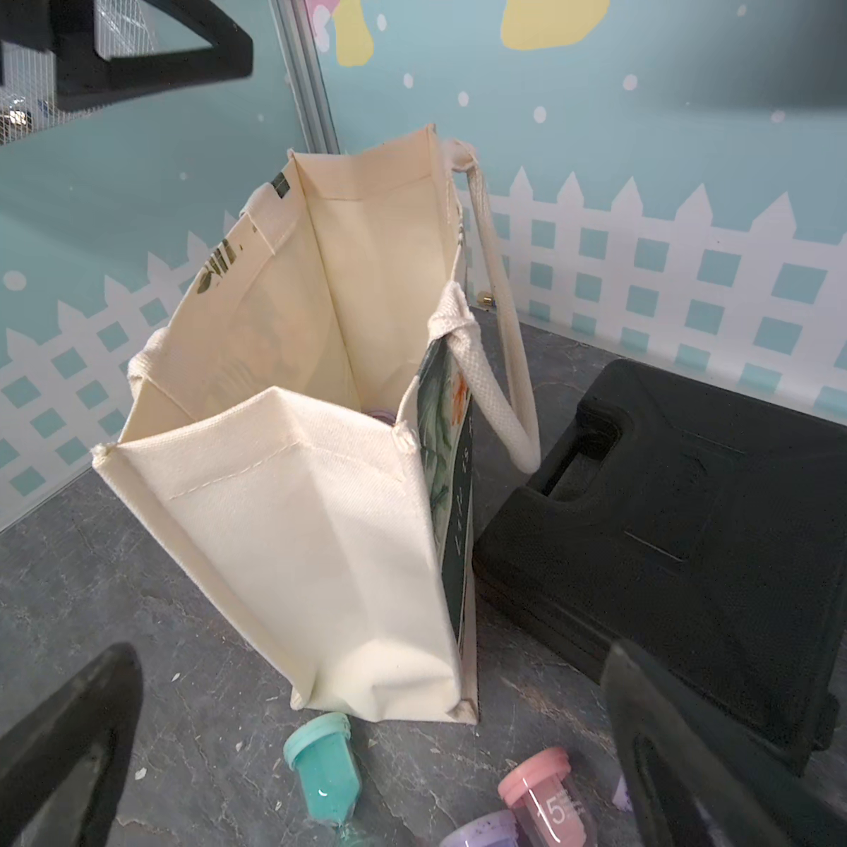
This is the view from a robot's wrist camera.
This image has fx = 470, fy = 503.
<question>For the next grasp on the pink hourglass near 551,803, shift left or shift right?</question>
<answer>right</answer>
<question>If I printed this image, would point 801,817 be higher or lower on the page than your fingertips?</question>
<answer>lower</answer>
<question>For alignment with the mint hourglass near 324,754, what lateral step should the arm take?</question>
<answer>3.2 cm left</answer>
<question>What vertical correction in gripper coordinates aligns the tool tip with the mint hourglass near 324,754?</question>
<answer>21.9 cm down</answer>
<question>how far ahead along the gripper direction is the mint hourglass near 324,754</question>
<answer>about 11.0 cm</answer>
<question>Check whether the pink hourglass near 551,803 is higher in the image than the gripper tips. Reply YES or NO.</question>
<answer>NO</answer>
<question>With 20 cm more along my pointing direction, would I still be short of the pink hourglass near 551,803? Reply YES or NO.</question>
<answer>NO</answer>
